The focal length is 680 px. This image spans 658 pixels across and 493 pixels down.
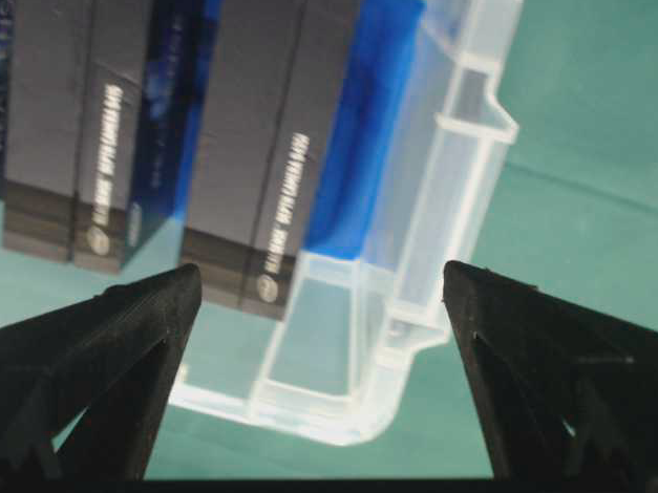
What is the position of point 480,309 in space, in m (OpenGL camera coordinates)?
(0.030, -0.013, -0.136)

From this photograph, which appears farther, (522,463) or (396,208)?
(396,208)

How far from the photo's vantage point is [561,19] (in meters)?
0.36

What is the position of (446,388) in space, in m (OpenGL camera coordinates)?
(0.075, -0.090, -0.434)

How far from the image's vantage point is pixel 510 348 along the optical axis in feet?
0.39

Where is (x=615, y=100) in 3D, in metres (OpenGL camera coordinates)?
(0.153, 0.078, -0.367)

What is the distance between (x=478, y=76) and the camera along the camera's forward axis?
0.22 meters

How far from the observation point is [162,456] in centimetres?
47.0

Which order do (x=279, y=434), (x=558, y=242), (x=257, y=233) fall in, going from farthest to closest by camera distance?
(x=279, y=434) > (x=558, y=242) > (x=257, y=233)

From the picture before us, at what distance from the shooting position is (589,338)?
0.10 metres

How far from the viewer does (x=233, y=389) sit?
0.878ft

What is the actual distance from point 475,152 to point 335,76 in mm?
73

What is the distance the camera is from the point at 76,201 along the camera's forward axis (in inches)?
11.56

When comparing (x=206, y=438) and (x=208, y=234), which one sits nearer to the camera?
(x=208, y=234)

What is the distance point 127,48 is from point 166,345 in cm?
16.9

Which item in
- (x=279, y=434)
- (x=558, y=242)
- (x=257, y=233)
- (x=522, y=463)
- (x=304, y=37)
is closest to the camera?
(x=522, y=463)

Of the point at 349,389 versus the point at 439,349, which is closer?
the point at 349,389

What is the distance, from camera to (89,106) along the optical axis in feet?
0.92

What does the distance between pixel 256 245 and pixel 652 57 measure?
0.760ft

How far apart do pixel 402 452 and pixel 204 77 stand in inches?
10.65

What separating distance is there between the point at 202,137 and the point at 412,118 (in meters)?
0.09

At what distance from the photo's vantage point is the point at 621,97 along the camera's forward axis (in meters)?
0.37

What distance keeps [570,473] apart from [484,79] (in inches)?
5.66
